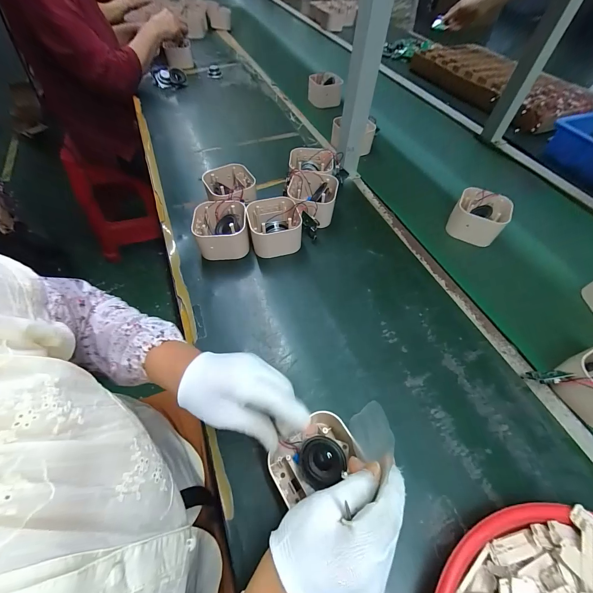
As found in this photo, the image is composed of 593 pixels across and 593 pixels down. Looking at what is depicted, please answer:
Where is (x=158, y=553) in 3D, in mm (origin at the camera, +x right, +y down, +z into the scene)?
(-104, 195, 216)

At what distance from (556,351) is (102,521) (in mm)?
658

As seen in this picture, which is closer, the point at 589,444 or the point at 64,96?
the point at 589,444

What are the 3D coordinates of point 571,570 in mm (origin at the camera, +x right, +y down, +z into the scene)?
(249, 248, 258)

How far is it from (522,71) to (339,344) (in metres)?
0.765

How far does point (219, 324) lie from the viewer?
43.7cm

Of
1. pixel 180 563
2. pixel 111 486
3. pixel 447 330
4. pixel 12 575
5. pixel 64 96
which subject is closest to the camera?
pixel 12 575

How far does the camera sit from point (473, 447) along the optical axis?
34.4 cm

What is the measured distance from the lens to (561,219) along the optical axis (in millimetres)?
681

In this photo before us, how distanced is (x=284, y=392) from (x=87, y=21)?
3.438 feet

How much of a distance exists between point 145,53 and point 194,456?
134.9 cm

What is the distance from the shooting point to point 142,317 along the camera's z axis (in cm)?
36.2

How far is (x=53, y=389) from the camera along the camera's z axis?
206 mm

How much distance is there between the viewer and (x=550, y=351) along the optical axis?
1.638ft

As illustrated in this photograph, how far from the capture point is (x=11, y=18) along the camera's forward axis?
768 millimetres

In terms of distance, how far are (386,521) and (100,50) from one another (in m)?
1.135

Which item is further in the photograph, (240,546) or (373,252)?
(373,252)

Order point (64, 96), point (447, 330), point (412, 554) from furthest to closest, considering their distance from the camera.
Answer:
1. point (64, 96)
2. point (447, 330)
3. point (412, 554)

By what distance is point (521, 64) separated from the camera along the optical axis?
646 millimetres

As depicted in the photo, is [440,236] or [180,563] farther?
[440,236]

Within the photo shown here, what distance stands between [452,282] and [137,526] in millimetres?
505

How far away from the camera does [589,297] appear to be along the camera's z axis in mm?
465

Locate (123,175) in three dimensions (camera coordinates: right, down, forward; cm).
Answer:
(-63.8, -44.7, 105.1)
